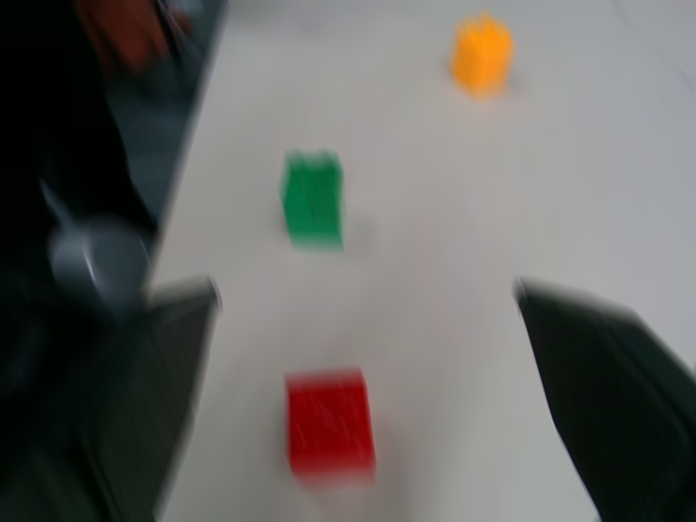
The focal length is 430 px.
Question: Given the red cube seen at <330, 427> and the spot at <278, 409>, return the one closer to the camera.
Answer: the red cube seen at <330, 427>

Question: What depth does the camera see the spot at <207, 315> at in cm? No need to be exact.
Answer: 9 cm

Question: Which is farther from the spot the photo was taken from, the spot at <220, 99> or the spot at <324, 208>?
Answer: the spot at <220, 99>

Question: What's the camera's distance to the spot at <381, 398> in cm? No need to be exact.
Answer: 19 cm

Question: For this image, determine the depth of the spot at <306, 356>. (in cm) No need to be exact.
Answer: 21 cm

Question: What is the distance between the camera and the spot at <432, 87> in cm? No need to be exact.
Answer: 34 cm

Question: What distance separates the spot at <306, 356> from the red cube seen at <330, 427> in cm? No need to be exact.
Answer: 6 cm

